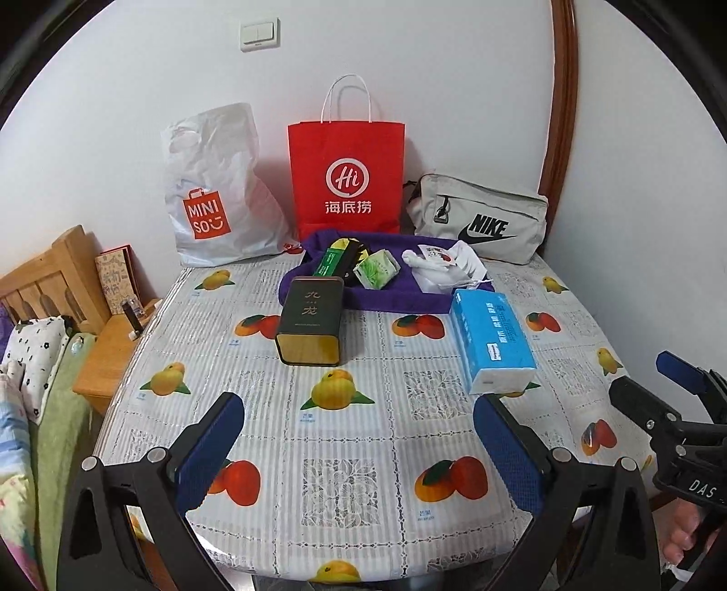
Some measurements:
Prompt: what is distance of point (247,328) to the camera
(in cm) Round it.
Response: around 42 centimeters

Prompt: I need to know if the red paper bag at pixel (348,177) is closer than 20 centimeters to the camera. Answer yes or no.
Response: no

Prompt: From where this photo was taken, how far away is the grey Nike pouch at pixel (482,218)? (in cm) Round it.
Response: around 55 centimeters

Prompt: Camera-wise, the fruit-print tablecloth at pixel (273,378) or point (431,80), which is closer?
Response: the fruit-print tablecloth at pixel (273,378)

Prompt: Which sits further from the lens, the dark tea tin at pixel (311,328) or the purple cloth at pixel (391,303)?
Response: the purple cloth

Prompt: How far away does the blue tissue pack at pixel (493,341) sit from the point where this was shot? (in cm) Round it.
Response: around 33 centimeters

